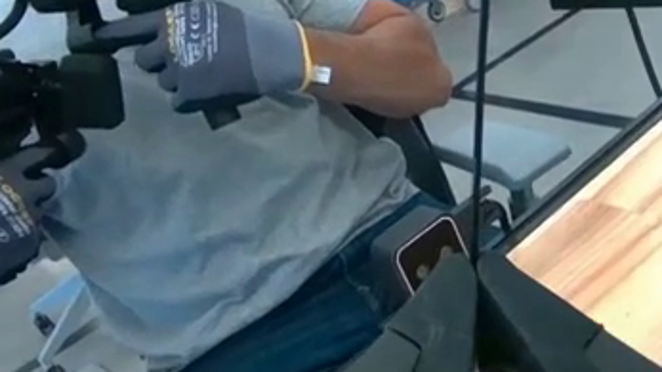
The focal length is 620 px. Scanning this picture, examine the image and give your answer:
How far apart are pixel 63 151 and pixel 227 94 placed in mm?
149

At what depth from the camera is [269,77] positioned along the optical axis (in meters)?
0.555

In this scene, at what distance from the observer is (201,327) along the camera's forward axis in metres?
0.663

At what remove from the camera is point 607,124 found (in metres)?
1.961

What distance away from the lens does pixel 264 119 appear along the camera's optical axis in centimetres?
66.3

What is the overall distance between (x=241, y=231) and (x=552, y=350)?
59.6 centimetres

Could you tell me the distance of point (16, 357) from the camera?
2.369 m

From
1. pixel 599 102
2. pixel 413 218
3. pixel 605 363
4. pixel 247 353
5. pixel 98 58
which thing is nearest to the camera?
pixel 605 363

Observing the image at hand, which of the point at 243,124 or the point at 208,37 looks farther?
the point at 243,124

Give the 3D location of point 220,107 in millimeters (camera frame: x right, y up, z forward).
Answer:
(-95, 69, 557)

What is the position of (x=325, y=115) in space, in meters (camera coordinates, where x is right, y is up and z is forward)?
(-0.005, 0.080, 0.701)

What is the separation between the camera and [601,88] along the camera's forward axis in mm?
2168

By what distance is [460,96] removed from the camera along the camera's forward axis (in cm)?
259.7

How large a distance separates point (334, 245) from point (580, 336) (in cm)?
60.6

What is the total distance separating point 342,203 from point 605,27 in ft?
7.807

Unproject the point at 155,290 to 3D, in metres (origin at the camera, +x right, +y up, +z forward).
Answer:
(-0.179, -0.108, 0.673)

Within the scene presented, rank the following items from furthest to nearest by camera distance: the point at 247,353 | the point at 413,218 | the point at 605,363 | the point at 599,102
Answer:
the point at 599,102 > the point at 247,353 > the point at 413,218 > the point at 605,363

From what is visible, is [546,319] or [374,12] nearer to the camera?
[546,319]

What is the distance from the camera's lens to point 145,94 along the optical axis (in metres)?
0.623

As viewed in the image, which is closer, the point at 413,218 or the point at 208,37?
the point at 413,218

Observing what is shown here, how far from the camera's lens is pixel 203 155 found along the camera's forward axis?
2.112 feet

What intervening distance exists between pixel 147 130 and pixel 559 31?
2.589m

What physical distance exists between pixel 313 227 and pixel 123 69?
0.244 meters
